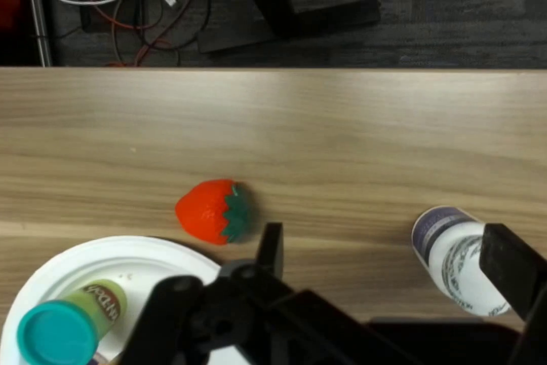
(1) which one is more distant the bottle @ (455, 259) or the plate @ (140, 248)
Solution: My answer is the plate.
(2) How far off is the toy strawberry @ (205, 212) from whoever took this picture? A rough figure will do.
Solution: 24 cm or so.
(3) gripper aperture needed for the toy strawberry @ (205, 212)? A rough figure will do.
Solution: I'd put it at 5 cm.
